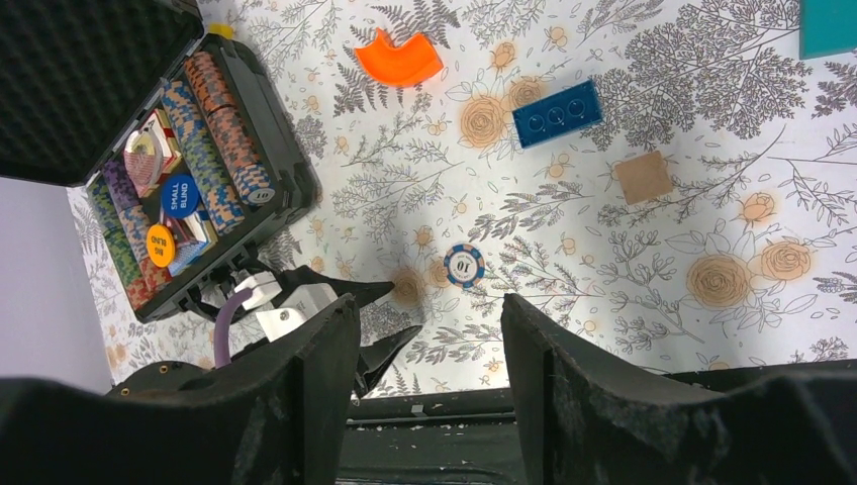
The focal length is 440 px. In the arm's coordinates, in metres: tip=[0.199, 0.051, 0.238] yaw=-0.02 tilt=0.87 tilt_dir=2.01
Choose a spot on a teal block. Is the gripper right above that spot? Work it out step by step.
Teal block: at (829, 34)
Where the gripper would land: (569, 238)
Error right in the picture: about 0.151 m
Error up in the picture: about 0.131 m
Picture right, in the arm's axes = (cos(yaw), sin(yaw)) = (cos(-0.02), sin(-0.02)) = (1.000, -0.020)
Picture up, in the arm's axes = (-sin(yaw), cos(yaw)) = (0.020, 1.000)
Move = error right * picture right + error up * picture up = 0.151 * (1.000, -0.020) + 0.131 * (0.020, 1.000) = (0.154, 0.128) m
Goal = tip + move = (0.199, 0.051) + (0.154, 0.128) = (0.353, 0.179) m
Length of the move = sqrt(0.154^2 + 0.128^2) = 0.200 m
Lined up (within 0.02 m)? 0.200 >= 0.02, so no
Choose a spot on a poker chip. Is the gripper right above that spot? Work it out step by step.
Poker chip: at (462, 262)
Where the gripper would land: (569, 238)
Error right in the picture: about -0.095 m
Error up in the picture: about -0.025 m
Picture right, in the arm's axes = (cos(yaw), sin(yaw)) = (cos(-0.02), sin(-0.02)) = (1.000, -0.020)
Picture up, in the arm's axes = (-sin(yaw), cos(yaw)) = (0.020, 1.000)
Move = error right * picture right + error up * picture up = -0.095 * (1.000, -0.020) + (-0.025) * (0.020, 1.000) = (-0.096, -0.023) m
Goal = tip + move = (0.199, 0.051) + (-0.096, -0.023) = (0.103, 0.028) m
Length of the move = sqrt((-0.096)^2 + (-0.023)^2) = 0.099 m
Lined up (within 0.02 m)? 0.099 >= 0.02, so no
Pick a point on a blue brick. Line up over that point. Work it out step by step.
Blue brick: at (566, 111)
Where the gripper would land: (569, 238)
Error right in the picture: about -0.003 m
Error up in the picture: about 0.100 m
Picture right, in the arm's axes = (cos(yaw), sin(yaw)) = (cos(-0.02), sin(-0.02)) = (1.000, -0.020)
Picture up, in the arm's axes = (-sin(yaw), cos(yaw)) = (0.020, 1.000)
Move = error right * picture right + error up * picture up = -0.003 * (1.000, -0.020) + 0.100 * (0.020, 1.000) = (-0.001, 0.100) m
Goal = tip + move = (0.199, 0.051) + (-0.001, 0.100) = (0.198, 0.151) m
Length of the move = sqrt((-0.001)^2 + 0.100^2) = 0.100 m
Already lined up (within 0.02 m)? 0.100 >= 0.02, so no
